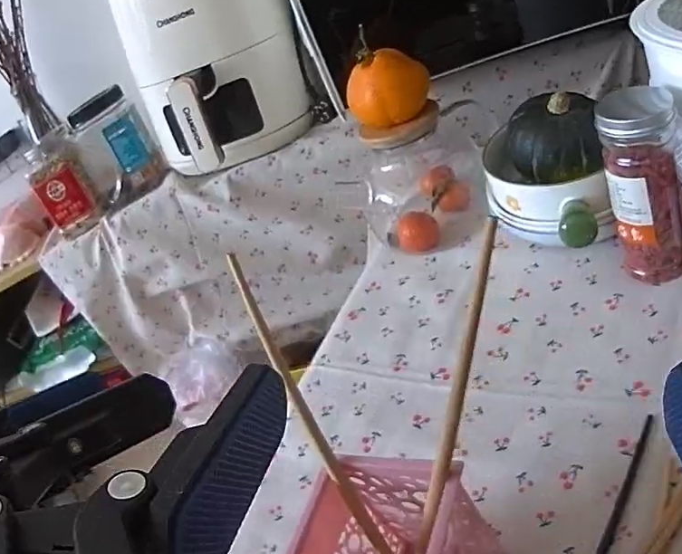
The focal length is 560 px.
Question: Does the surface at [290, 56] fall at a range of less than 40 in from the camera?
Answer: yes

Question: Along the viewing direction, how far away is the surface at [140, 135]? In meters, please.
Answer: 0.749 m

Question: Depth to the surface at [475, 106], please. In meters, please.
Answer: 0.569 m

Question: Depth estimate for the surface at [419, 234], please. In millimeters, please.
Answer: 540 mm

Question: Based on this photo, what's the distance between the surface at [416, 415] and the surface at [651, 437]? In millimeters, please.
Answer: 169 mm

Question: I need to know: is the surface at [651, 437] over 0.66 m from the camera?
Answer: no

